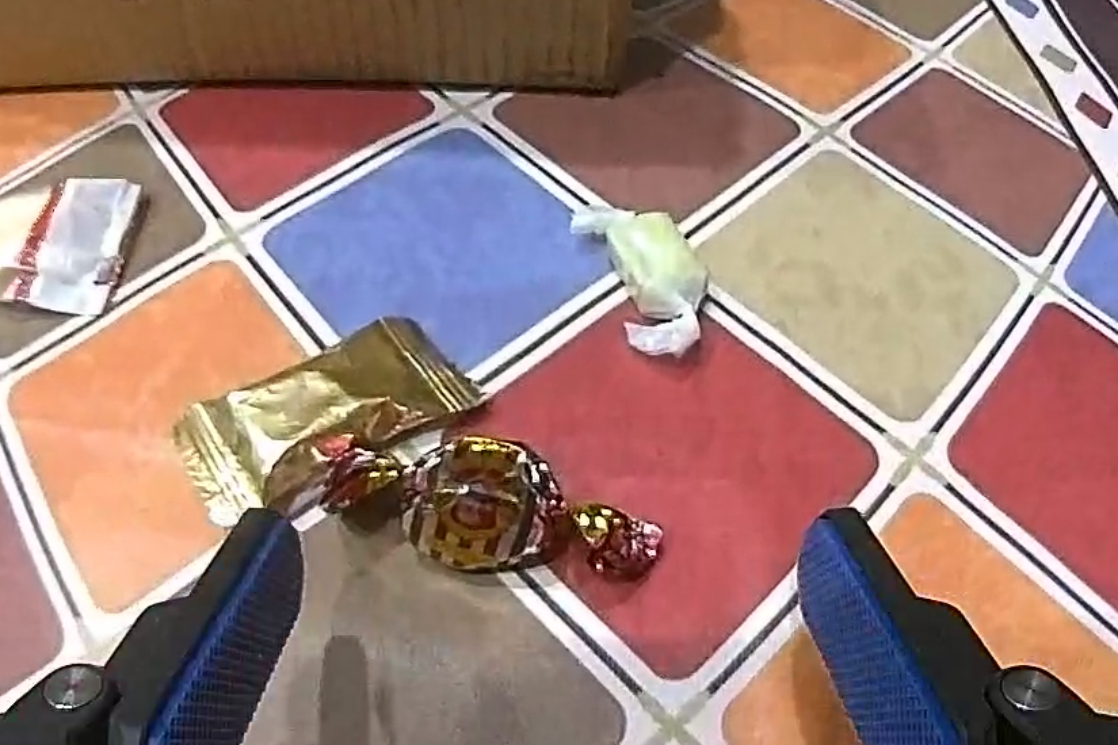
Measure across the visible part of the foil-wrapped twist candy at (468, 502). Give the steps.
Actual span ≈ 5.4 cm
Edges: (321, 497), (618, 508)
Span in pixels = √((618 − 321)² + (508 − 497)²) = 297 px
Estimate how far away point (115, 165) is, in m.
0.22
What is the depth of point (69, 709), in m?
0.07
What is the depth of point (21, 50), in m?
0.23
